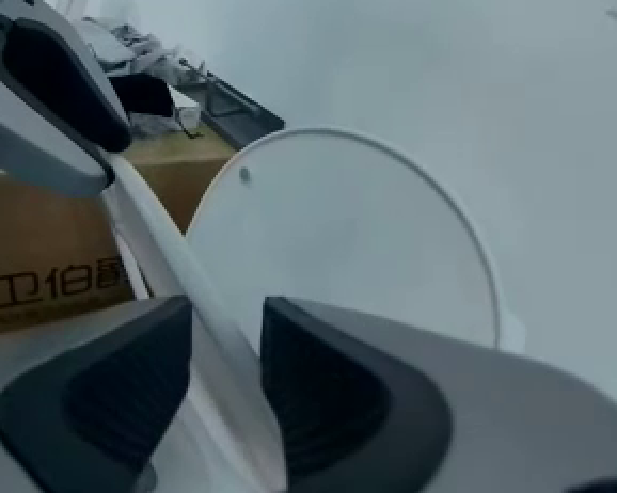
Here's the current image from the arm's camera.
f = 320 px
Question: I'd like the distance from the camera to point (x=195, y=41). Measure in millimeters. Tell me briefly.
Answer: Point (x=195, y=41) lies at roughly 690mm from the camera.

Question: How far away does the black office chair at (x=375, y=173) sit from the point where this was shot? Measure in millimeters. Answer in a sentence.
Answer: No black office chair in view, so I can't say.

Question: which is deeper the round lid at (x=359, y=233) or point (x=308, y=24)
Answer in a sentence.
Answer: Between the round lid at (x=359, y=233) and point (x=308, y=24), the object deeper in the scene is point (x=308, y=24).

